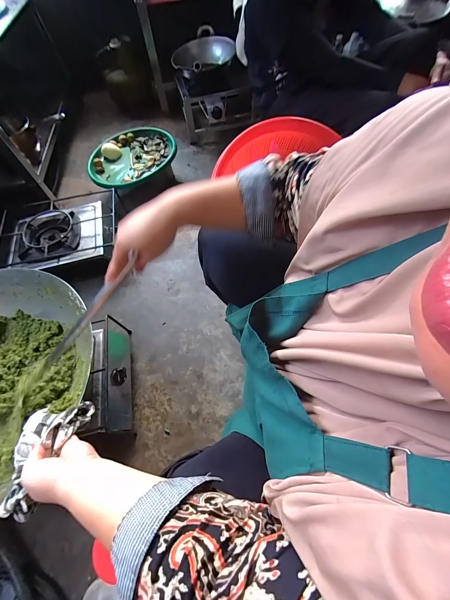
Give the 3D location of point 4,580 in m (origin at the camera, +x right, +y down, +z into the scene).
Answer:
(-0.486, 0.617, 0.562)

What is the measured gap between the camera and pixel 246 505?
0.905ft

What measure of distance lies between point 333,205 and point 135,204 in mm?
1016

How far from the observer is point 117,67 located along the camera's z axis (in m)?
1.309

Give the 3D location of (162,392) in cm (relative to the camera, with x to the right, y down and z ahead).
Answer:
(-18.7, 27.4, 75.9)

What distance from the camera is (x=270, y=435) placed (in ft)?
0.849

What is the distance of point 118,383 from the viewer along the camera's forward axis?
0.709m

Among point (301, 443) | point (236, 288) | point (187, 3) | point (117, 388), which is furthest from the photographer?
point (187, 3)

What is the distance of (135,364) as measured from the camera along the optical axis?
80.0cm

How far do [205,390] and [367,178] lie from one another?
2.250 ft

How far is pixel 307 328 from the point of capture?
254 mm

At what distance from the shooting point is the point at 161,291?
92.7cm

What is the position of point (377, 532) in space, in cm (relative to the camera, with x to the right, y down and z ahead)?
(7.6, 11.6, 12.8)

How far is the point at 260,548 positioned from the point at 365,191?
11.92 inches

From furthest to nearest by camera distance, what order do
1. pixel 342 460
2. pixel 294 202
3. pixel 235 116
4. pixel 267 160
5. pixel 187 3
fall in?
pixel 187 3
pixel 235 116
pixel 267 160
pixel 294 202
pixel 342 460

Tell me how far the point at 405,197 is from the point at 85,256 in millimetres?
944

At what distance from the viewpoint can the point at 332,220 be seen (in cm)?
21.7

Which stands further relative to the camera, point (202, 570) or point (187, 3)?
point (187, 3)

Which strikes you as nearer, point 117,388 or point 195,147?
point 117,388

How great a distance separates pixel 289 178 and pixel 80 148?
149.2 cm

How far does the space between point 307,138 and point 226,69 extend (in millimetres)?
716

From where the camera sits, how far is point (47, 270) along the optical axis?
862 millimetres

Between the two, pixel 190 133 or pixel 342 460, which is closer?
pixel 342 460
